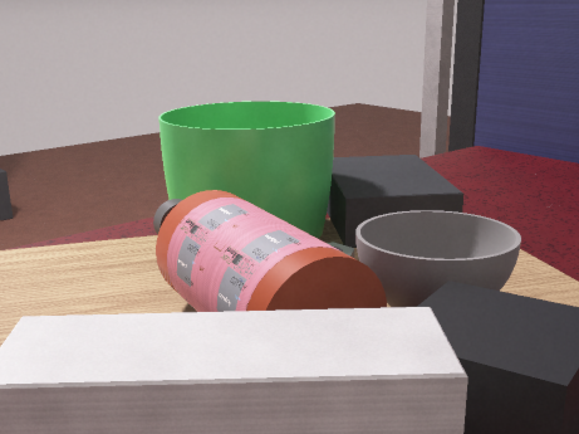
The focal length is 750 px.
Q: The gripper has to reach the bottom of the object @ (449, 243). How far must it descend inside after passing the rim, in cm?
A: roughly 4 cm
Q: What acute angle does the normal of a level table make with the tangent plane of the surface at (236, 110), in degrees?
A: roughly 0°
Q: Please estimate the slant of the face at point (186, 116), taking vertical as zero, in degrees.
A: roughly 0°
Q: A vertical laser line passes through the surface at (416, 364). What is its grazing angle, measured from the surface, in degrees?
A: roughly 90°
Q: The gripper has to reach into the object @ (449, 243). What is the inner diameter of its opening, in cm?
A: roughly 9 cm
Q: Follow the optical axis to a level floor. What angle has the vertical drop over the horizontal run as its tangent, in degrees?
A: roughly 17°
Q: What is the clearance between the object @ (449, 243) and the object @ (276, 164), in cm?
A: roughly 8 cm
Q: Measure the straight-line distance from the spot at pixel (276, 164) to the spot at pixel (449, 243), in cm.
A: roughly 13 cm
